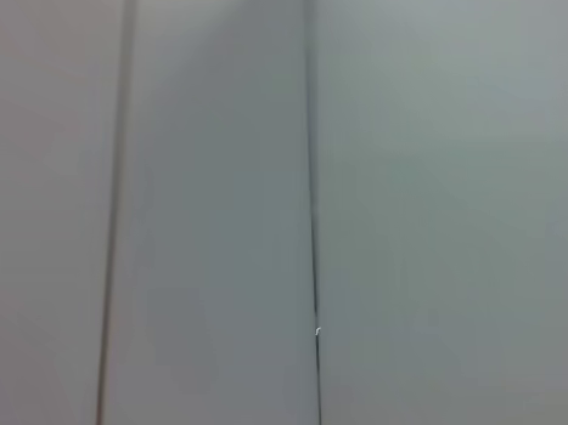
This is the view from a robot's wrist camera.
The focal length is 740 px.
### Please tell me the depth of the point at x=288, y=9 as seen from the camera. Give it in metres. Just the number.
1.064

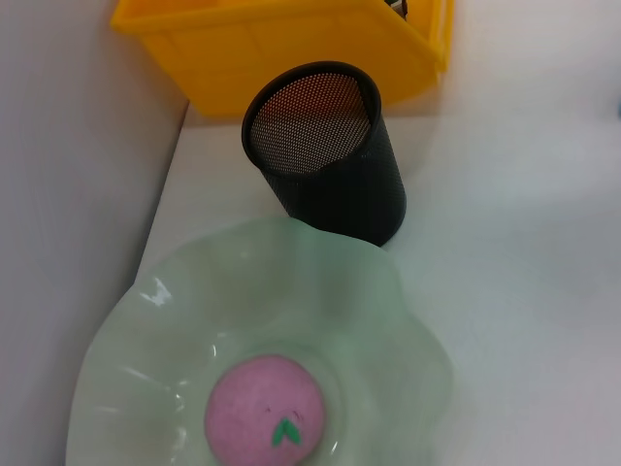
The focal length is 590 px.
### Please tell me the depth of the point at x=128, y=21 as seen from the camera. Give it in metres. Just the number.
0.404

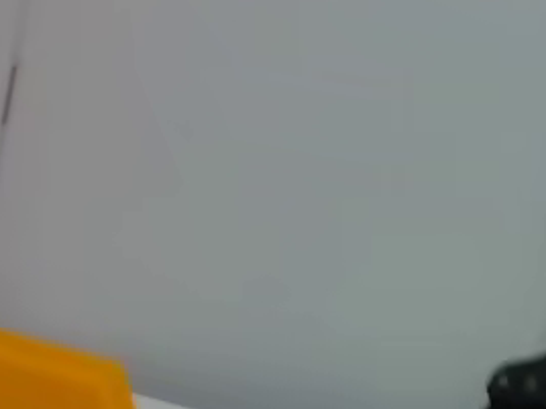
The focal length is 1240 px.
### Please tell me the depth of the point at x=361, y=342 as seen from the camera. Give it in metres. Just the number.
0.866

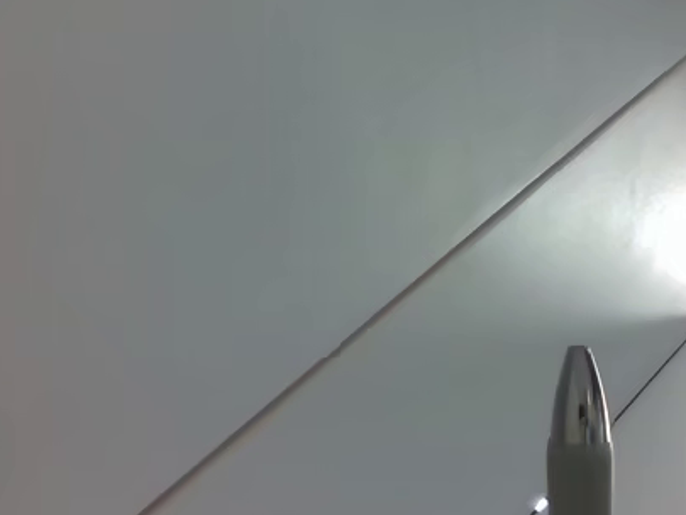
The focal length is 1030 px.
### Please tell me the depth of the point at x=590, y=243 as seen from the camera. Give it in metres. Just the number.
0.844

